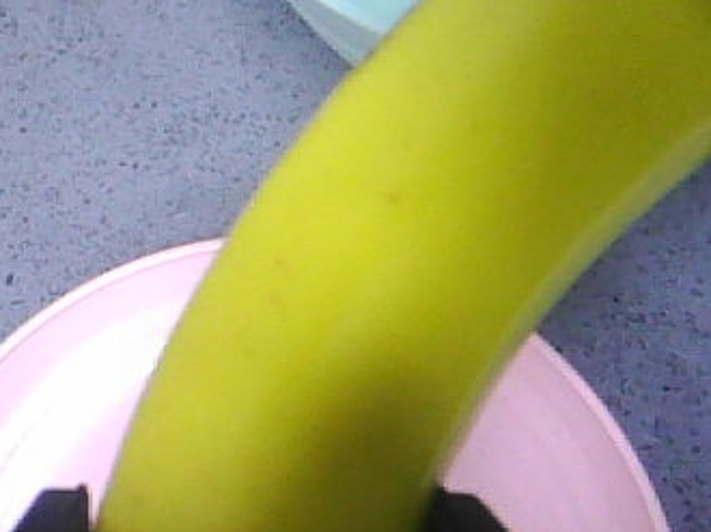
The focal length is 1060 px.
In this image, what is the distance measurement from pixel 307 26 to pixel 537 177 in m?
0.24

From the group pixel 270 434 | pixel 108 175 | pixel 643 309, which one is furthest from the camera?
pixel 108 175

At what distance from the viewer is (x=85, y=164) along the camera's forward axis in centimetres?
32.7

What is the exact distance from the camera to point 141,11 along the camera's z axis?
13.60 inches

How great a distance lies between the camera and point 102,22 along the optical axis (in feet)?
1.14

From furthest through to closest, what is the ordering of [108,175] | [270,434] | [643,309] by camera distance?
[108,175]
[643,309]
[270,434]

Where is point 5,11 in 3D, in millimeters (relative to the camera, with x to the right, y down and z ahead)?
(-117, -85, 353)

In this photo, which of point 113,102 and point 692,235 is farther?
point 113,102

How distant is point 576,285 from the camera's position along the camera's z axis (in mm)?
294

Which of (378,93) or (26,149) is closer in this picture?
(378,93)

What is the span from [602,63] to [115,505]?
6.5 cm

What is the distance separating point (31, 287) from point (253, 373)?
0.23 metres

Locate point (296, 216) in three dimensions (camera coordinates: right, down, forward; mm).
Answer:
(-6, -5, 103)

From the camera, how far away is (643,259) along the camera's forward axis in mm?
293

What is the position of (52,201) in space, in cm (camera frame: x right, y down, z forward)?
(-9.4, -2.0, 32.3)

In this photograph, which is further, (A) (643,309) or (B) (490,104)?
(A) (643,309)

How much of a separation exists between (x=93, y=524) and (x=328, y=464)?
0.089ft

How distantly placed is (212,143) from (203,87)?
0.02 meters

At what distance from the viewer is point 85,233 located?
12.49 inches

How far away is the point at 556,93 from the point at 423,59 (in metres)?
0.01

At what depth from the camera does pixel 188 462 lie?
0.318 feet

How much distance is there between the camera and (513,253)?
0.10m

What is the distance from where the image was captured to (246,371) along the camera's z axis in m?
0.10
